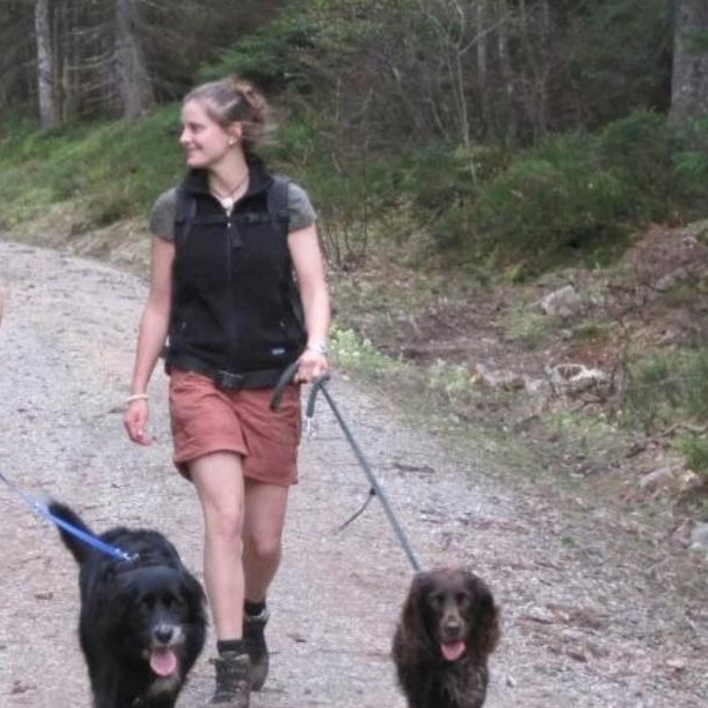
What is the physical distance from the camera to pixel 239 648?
7455 mm

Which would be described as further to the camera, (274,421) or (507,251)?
(507,251)

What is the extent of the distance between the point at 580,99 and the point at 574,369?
11691 mm

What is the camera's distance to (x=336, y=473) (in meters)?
13.4

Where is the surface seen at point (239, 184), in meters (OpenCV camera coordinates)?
(-0.38, -0.57, 7.22)

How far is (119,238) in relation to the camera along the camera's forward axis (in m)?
31.4

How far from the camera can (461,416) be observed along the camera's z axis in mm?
16925

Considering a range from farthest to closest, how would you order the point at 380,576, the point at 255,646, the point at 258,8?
the point at 258,8, the point at 380,576, the point at 255,646

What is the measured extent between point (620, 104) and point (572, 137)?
9.89 feet

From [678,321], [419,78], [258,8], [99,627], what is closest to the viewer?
[99,627]

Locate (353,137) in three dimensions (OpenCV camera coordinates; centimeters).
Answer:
(-1, -283, 2833)

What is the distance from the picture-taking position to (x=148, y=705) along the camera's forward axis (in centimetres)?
639

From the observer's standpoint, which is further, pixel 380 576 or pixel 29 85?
pixel 29 85

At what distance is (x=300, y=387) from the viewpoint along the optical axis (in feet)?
24.3

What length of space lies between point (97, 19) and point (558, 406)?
28.9 meters

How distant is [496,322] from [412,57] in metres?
7.17

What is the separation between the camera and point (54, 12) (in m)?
43.1

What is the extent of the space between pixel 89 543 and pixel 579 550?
5.48 m

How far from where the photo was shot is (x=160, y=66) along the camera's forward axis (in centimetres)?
4172

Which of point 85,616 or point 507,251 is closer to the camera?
point 85,616

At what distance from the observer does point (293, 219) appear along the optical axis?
23.9ft

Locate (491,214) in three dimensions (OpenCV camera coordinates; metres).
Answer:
(1.54, -1.56, 24.42)

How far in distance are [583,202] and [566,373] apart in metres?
5.65
